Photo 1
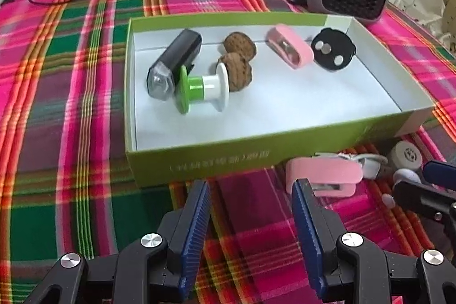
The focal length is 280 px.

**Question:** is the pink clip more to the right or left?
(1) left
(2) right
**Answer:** 2

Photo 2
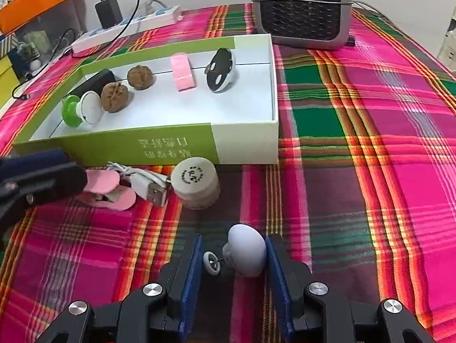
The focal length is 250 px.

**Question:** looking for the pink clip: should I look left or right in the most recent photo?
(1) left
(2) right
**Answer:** 1

